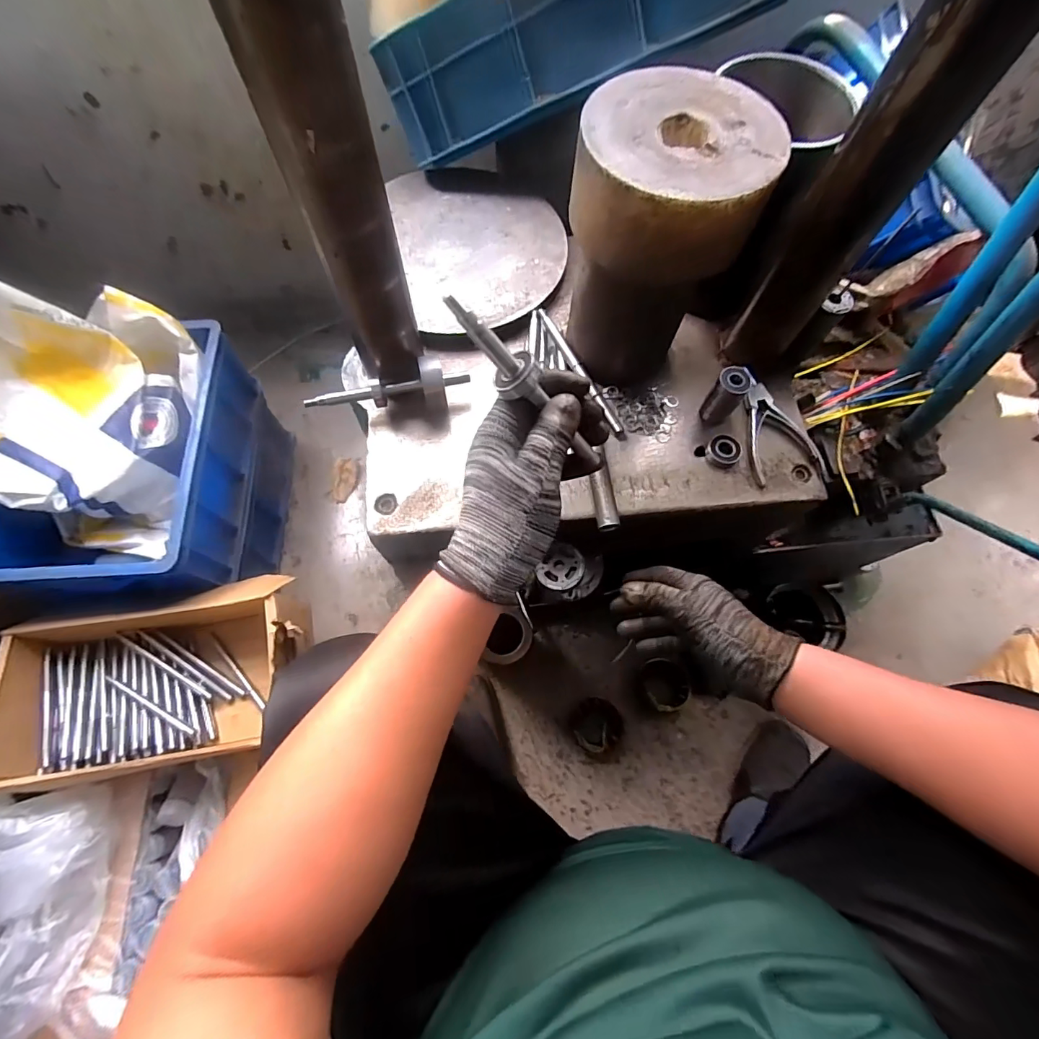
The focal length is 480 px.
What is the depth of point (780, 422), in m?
0.489
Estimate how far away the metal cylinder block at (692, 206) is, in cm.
44.0
